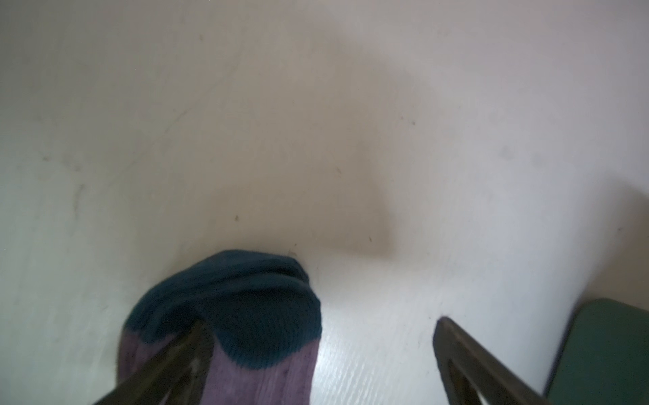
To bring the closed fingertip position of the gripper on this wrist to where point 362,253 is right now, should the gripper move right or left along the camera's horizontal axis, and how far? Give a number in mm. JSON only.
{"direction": "right", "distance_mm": 20}

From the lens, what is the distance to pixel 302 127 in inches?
3.95

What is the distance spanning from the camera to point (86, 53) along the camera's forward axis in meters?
0.078

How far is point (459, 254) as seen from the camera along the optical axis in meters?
0.134

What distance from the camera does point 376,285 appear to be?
122mm

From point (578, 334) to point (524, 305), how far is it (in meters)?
0.054

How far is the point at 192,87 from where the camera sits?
0.087m

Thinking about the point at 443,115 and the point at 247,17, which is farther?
the point at 443,115

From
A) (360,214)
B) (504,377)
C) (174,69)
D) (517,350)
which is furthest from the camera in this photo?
(517,350)

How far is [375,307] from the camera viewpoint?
0.124 meters

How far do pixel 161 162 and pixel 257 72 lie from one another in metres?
0.051

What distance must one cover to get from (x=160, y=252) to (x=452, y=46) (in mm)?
165

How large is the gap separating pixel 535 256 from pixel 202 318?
0.201 m

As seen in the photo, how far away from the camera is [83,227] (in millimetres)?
83

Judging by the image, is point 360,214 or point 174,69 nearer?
point 174,69

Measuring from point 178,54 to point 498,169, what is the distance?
0.169 m

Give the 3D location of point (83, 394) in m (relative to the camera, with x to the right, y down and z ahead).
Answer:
(-0.096, 0.072, 0.090)

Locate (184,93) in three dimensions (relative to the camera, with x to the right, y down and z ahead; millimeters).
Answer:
(-54, -39, 87)

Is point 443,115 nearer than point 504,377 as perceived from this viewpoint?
No

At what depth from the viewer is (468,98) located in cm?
12.3

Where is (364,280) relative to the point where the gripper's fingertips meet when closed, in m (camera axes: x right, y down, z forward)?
(0.022, -0.012, 0.026)

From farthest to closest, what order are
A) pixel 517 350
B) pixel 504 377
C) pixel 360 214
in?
pixel 517 350, pixel 360 214, pixel 504 377

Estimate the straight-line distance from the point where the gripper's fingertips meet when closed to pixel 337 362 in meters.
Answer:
0.041

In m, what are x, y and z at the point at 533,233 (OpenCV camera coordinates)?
(0.138, 0.019, 0.149)

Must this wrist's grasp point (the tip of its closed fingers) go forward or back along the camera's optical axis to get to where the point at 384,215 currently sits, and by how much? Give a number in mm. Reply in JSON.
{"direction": "forward", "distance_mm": 24}

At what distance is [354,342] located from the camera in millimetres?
123

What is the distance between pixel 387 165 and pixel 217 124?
0.261 ft
